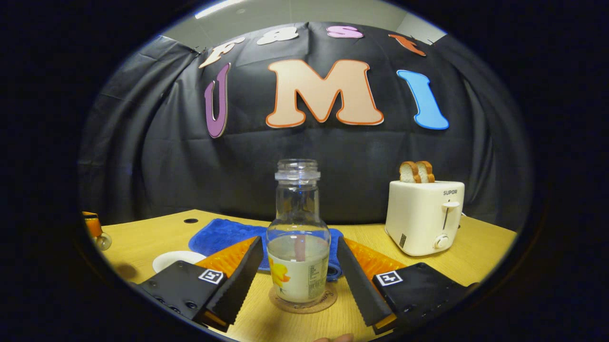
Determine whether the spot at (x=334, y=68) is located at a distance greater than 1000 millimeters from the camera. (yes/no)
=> no
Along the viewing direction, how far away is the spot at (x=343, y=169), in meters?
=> 0.487 meters
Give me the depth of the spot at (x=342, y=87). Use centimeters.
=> 45.4 centimeters
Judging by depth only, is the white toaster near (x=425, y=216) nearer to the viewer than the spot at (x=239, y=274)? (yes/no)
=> no
